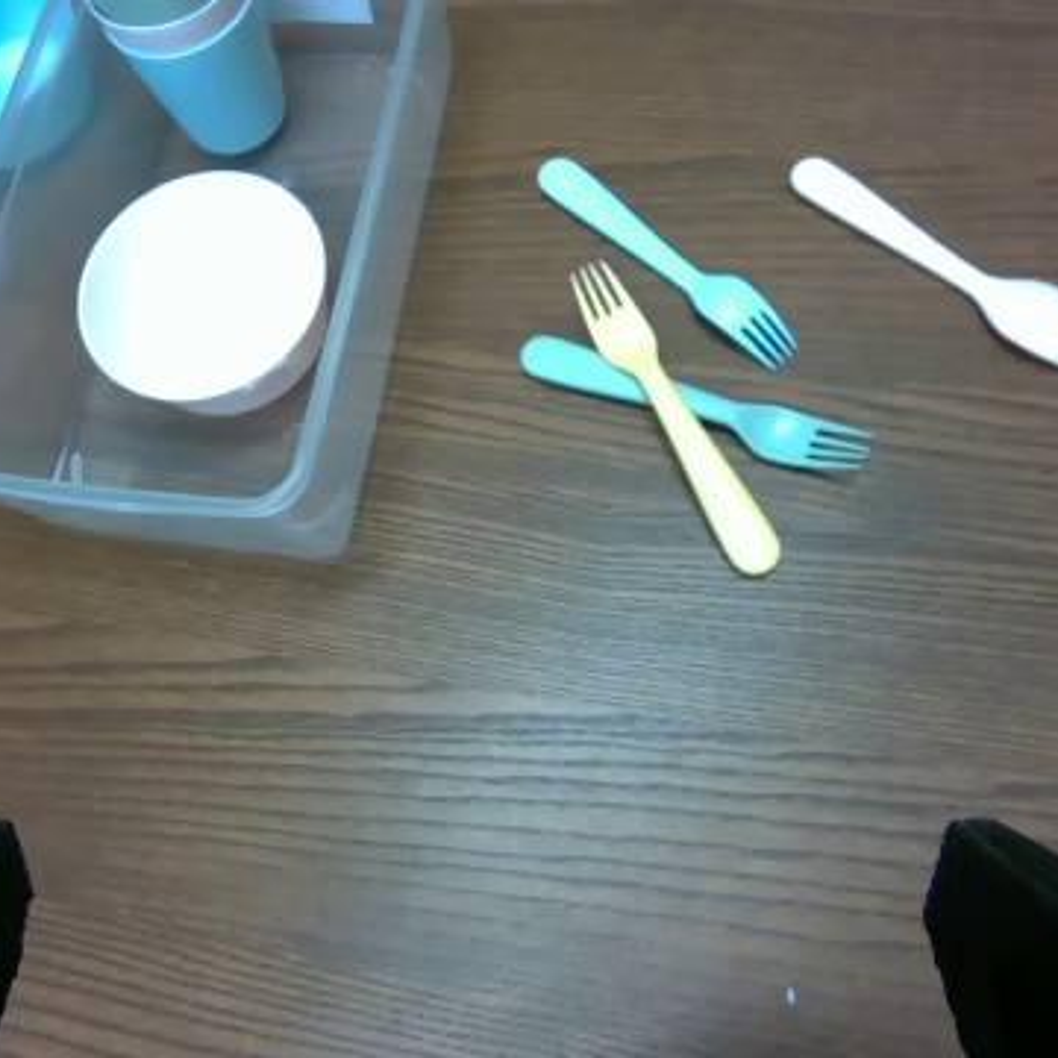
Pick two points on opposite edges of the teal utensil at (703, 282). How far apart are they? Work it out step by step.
Physical size ≈ 15.6 cm
Edges: (549, 161), (792, 352)
Apparent size = √((792 − 549)² + (352 − 161)²) = 309 px
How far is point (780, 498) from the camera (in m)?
0.414
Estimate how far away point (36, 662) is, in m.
0.450
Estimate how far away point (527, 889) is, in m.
0.381
